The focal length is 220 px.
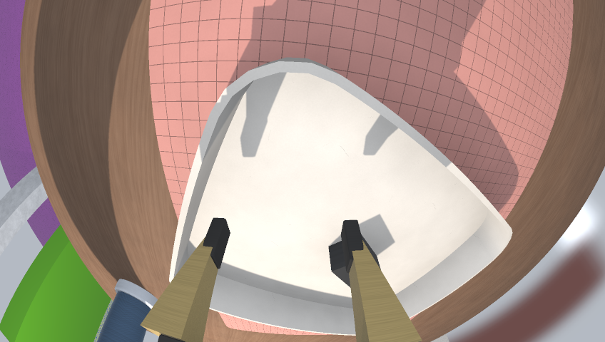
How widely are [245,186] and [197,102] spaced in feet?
0.20

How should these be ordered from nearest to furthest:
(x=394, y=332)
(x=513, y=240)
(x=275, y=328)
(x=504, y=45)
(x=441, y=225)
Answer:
(x=394, y=332) → (x=504, y=45) → (x=441, y=225) → (x=513, y=240) → (x=275, y=328)

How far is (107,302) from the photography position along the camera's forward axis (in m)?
1.02

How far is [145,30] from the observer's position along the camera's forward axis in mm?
87

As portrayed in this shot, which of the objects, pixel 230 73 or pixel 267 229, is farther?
pixel 267 229

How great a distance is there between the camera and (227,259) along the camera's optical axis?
186mm

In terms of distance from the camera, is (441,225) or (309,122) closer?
(309,122)

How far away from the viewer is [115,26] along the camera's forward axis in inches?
3.19

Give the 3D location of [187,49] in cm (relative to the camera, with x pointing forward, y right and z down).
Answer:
(9.6, -6.4, -6.8)

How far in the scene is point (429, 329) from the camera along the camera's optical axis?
414mm

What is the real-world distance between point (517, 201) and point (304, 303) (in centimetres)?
28.7

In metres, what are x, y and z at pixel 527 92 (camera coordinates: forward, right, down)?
(0.102, 0.186, -0.064)

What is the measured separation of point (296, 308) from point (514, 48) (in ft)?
1.06

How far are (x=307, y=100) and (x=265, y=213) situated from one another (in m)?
0.09

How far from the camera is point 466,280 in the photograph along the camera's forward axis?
162mm

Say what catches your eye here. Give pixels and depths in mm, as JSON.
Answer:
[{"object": "tray", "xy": [317, 181], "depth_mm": 140}]

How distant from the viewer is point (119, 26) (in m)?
0.08

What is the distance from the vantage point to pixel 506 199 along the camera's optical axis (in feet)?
0.53
